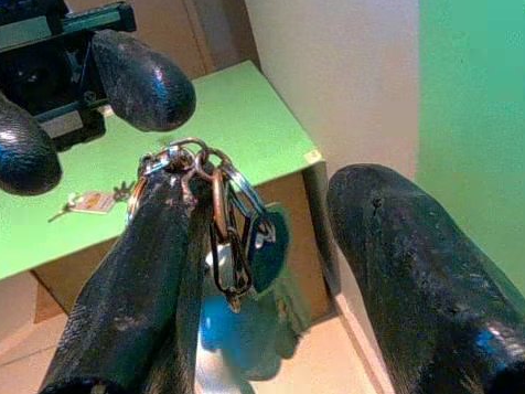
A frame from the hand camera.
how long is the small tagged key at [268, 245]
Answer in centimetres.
2
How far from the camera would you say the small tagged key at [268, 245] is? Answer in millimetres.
111
